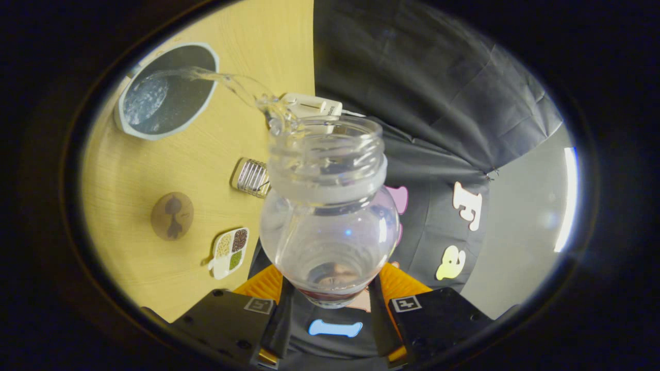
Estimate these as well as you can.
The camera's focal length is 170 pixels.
Measured from the camera, the point at [384, 290] is 82 millimeters away.
The point at [363, 310] sits 589 millimeters from the camera.
The distance from the camera to the point at [422, 184] is 786 millimeters.
Between the point at [452, 94] and the point at [457, 252], the one closer to the camera is the point at [452, 94].
The point at [455, 149] sits 781 millimeters from the camera.
Going straight from the point at [455, 149] to the point at [457, 252] covers 682 millimeters.
The scene depth at the point at [224, 190] is 295 millimeters.
